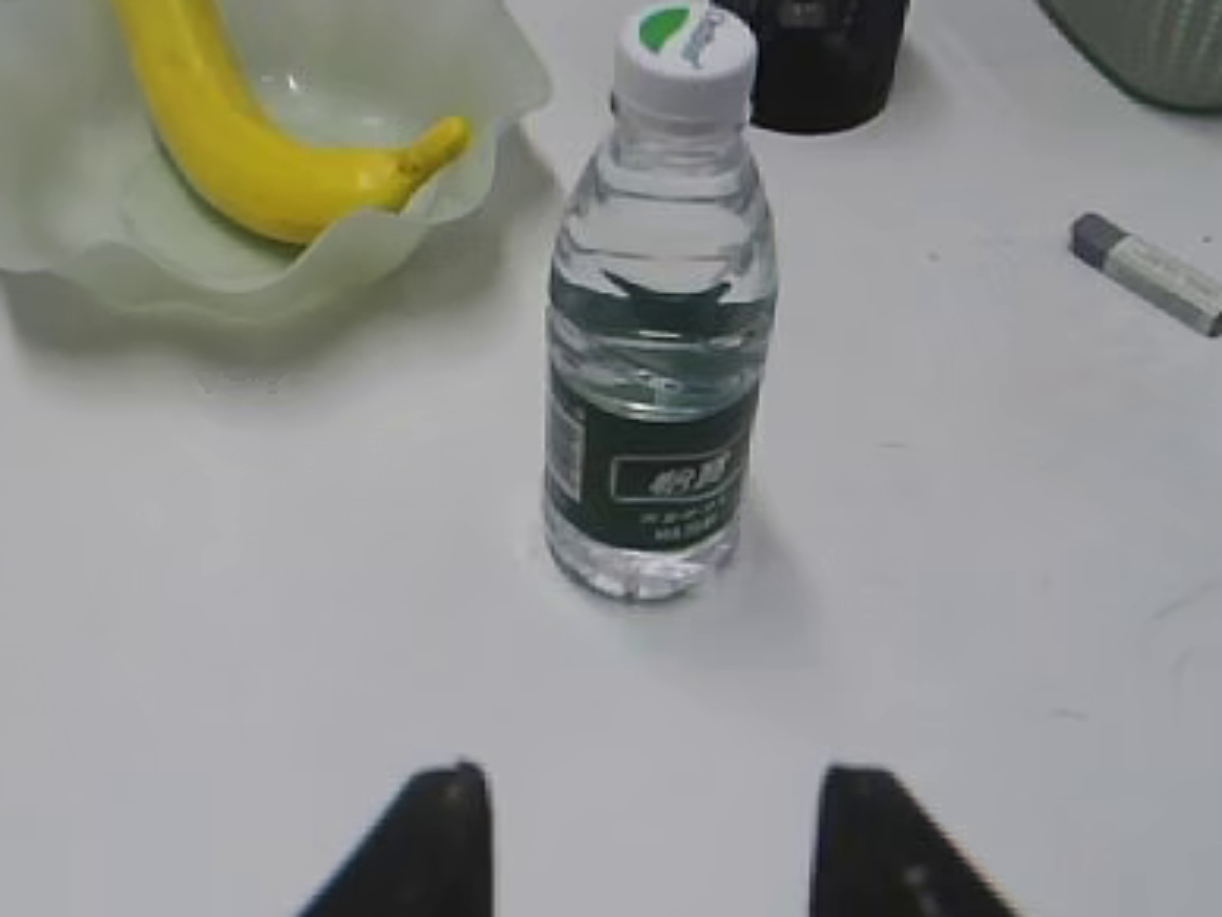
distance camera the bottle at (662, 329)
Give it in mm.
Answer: 374 mm
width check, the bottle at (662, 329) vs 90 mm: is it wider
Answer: no
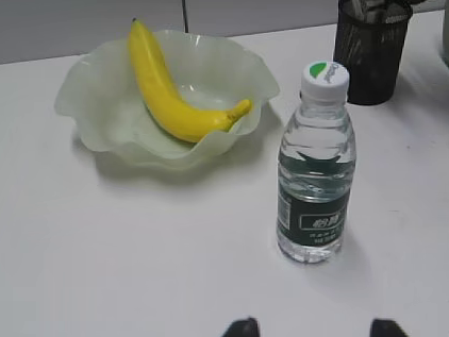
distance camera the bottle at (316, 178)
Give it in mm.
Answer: 378 mm
